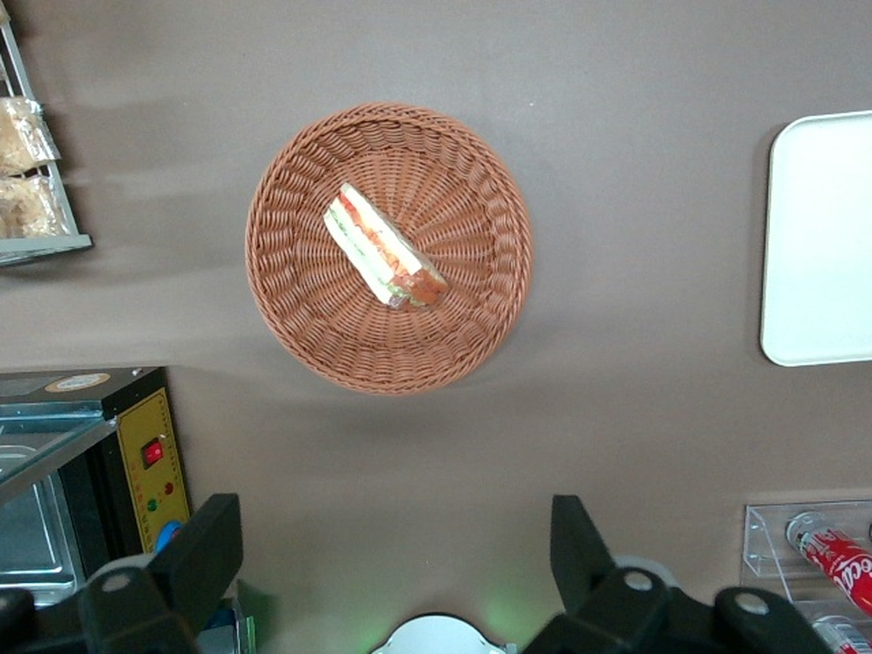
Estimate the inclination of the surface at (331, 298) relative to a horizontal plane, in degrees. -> Approx. 4 deg.
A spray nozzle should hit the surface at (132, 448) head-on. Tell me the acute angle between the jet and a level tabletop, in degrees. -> Approx. 2 deg.
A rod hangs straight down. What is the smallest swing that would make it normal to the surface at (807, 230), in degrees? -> Approx. 0 deg.
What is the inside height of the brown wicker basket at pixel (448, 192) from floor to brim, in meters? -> Approx. 0.044 meters.
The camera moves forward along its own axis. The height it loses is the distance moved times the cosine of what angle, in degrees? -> Approx. 13 deg.
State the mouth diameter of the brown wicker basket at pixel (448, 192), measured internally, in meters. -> Approx. 0.274 meters.
